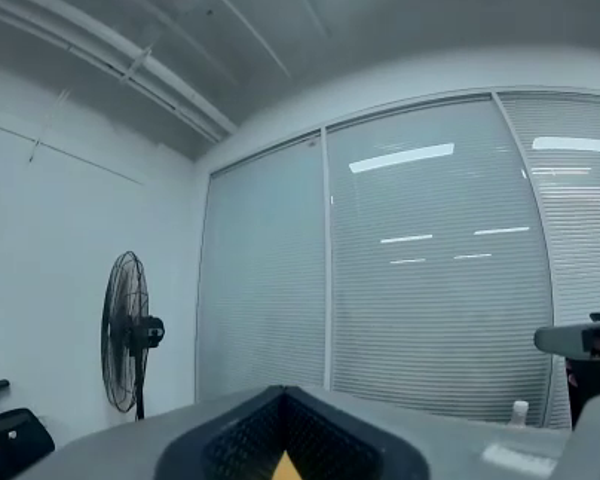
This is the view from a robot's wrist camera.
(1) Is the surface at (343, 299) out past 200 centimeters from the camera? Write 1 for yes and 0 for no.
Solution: 0
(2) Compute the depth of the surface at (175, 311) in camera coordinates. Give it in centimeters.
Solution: 156.6 centimeters
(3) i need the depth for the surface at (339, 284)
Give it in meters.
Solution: 1.125 meters
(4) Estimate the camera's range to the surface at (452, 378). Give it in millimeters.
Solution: 772 millimeters
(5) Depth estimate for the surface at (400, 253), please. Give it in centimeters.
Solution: 103.8 centimeters
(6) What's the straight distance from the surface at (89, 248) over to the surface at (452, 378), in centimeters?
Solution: 213.9 centimeters
